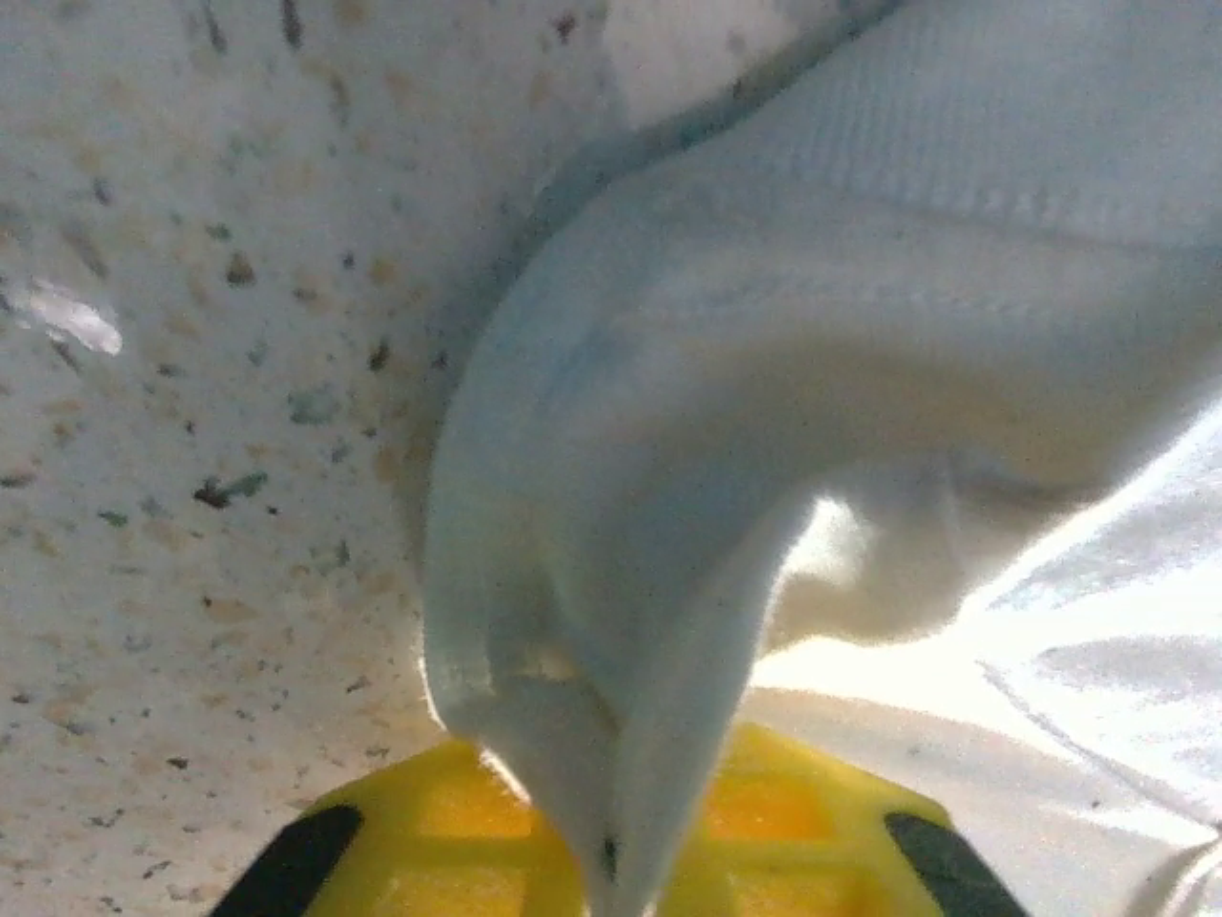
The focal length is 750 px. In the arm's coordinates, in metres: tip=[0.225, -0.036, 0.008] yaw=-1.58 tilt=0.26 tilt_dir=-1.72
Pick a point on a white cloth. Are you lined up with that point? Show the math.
White cloth: pixel (860, 287)
Going straight down, the gripper lands at: (620, 728)
Offset right in the picture ≈ 0.021 m
Offset up in the picture ≈ 0.056 m
Picture right, in the arm's axes = (cos(yaw), sin(yaw)) = (cos(-1.58), sin(-1.58)) = (-0.009, -1.000)
Picture up, in the arm's axes = (-sin(yaw), cos(yaw)) = (1.000, -0.009)
Move = offset right × picture right + offset up × picture up = 0.021 × (-0.009, -1.000) + 0.056 × (1.000, -0.009) = (0.056, -0.022) m
New position = tip + move = (0.225, -0.036) + (0.056, -0.022) = (0.281, -0.058) m
Length of the move = √(0.056² + (-0.022)²) = 0.060 m
Lined up (within 0.02 m)? 0.060 ≥ 0.02, so no
